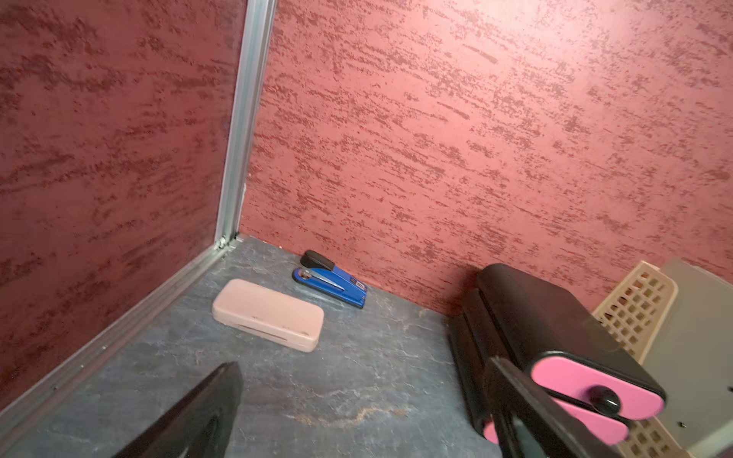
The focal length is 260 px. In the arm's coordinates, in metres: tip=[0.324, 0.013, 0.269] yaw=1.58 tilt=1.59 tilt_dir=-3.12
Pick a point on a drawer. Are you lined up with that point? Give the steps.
Drawer: at (556, 337)
Where the gripper would land if lowered vertically: below the picture
Gap right in the picture ~ 0.301 m
Gap up in the picture ~ 0.179 m
Picture right, in the arm's axes = (cos(yaw), sin(yaw)) = (cos(1.58), sin(1.58)) = (-0.009, 1.000)
Picture up, in the arm's axes = (-sin(yaw), cos(yaw)) = (-1.000, -0.009)
Move = gap right * picture right + gap up * picture up = 0.301 * (-0.009, 1.000) + 0.179 * (-1.000, -0.009) = (-0.182, 0.299) m
New position = tip + move = (0.324, 0.013) + (-0.182, 0.299) = (0.142, 0.312) m
Distance to move = sqrt((-0.182)**2 + 0.299**2) = 0.350 m
Lined up (within 0.02 m)? 0.350 >= 0.02, so no
